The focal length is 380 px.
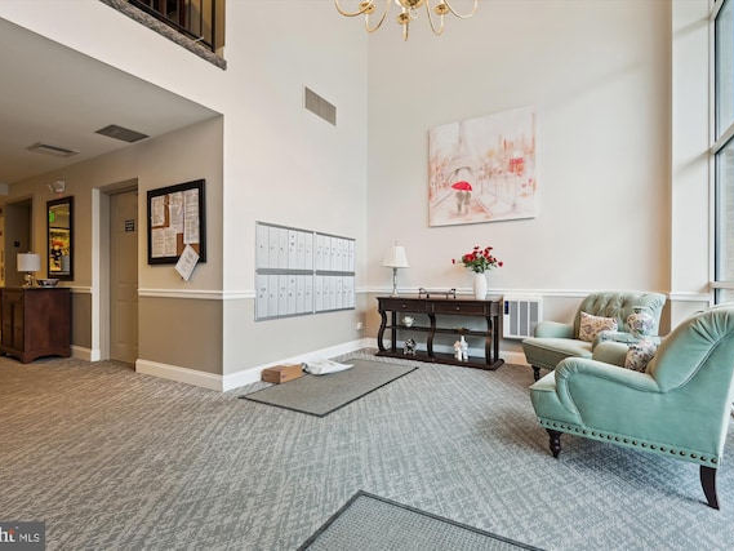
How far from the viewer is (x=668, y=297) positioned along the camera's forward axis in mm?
3675

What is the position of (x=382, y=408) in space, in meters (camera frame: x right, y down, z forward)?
(0.12, 1.03, 2.96)

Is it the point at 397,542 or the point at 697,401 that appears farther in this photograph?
the point at 697,401

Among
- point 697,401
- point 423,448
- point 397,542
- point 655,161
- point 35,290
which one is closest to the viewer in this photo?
point 397,542

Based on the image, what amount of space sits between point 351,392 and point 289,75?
11.2ft

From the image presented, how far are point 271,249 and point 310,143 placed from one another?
1.43m

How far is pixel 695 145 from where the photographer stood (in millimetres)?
3542

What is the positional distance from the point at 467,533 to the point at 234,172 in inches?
128

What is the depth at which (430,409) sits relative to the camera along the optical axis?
294 cm

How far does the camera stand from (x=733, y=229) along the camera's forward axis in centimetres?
310

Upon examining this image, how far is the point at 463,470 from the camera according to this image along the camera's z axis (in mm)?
2015

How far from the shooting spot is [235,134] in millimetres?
3545

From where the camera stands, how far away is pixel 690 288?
3.57 meters

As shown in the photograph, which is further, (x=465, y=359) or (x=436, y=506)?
(x=465, y=359)

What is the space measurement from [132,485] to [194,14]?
4.13 meters

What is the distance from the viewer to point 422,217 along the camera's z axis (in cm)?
518

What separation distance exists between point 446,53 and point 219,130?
3288mm

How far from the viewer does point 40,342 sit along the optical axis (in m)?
4.58

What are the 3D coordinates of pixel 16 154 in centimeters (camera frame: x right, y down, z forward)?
(-400, -138, 437)

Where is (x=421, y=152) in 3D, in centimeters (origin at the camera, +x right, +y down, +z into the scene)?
(74, -167, 521)

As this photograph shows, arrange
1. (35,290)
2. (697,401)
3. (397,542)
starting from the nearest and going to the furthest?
(397,542) → (697,401) → (35,290)

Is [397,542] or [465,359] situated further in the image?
[465,359]

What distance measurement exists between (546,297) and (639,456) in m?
2.43
